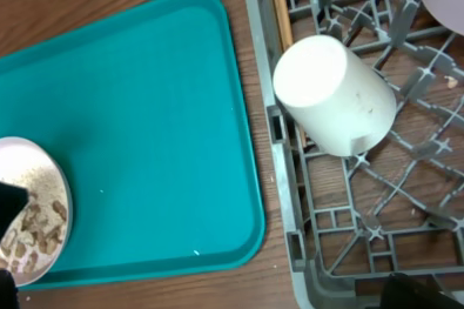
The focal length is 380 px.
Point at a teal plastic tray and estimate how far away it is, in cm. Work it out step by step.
Pixel: (121, 94)
Endpoints: (80, 29), (128, 279)
Apparent span = sqrt((128 - 80)**2 + (279 - 29)**2) = 255 px
Physical span ~ 30.2 cm
Distance = focal length * physical span / apparent span = 380 * 30.2 / 255 = 45.0 cm
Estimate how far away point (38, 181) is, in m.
0.474
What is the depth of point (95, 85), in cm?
46.7
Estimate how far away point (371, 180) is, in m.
0.350
